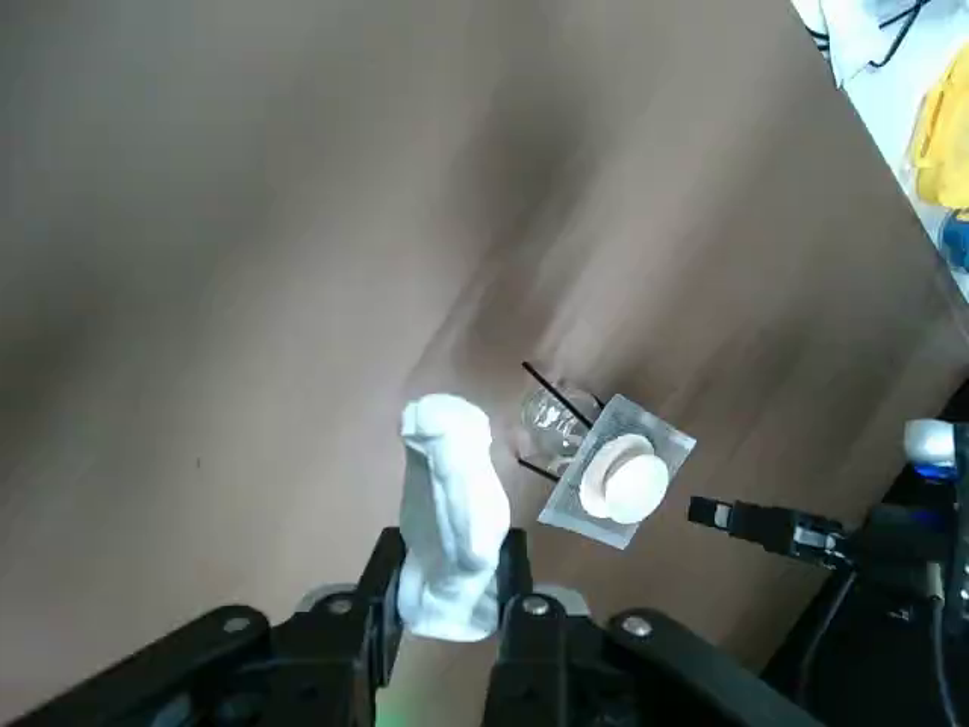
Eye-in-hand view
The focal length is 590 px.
Operator: Determine the physical width of the clay at (451, 514). Give it in cm.
Robot: 2.7 cm
Operator: Please estimate the real-world length of the clay at (451, 514), taking its longest visible dimension.
1) 1.4 cm 2) 2.9 cm 3) 6.0 cm
Robot: 3) 6.0 cm
